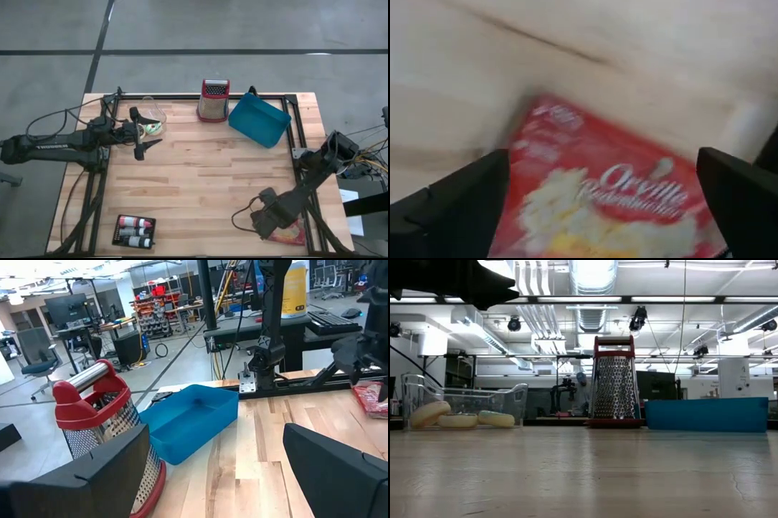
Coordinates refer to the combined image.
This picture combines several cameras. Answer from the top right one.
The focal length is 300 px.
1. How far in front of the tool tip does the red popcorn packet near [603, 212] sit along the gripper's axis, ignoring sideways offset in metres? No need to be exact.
0.06 meters.
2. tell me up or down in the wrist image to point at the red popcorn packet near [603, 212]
Down.
